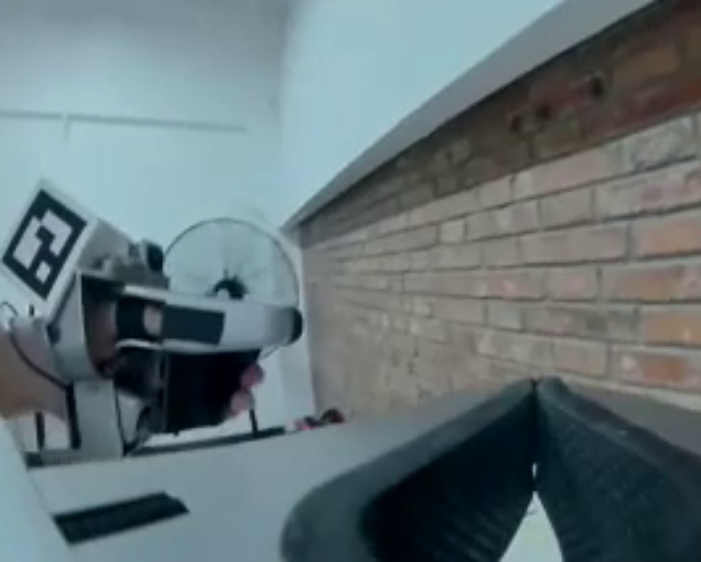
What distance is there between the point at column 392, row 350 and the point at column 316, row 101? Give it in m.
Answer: 0.970 m
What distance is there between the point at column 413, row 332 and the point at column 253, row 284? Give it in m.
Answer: 1.311 m
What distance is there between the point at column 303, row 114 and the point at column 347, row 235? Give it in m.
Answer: 0.605 m
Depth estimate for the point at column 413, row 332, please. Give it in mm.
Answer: 1116 mm
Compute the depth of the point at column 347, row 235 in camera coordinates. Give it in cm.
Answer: 166.5 cm
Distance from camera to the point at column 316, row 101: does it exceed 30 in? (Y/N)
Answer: Y
